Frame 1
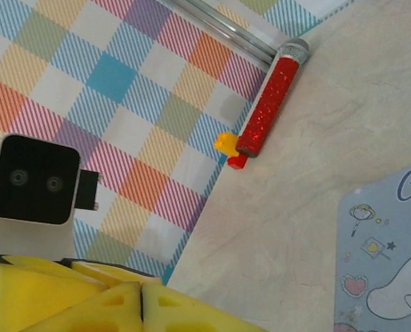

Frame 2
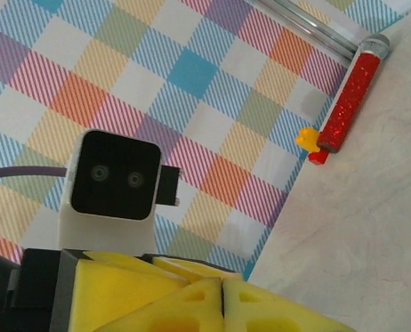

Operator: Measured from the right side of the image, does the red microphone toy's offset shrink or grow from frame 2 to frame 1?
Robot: grow
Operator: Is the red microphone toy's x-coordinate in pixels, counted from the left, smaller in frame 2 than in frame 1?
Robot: no
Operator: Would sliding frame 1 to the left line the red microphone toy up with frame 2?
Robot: no
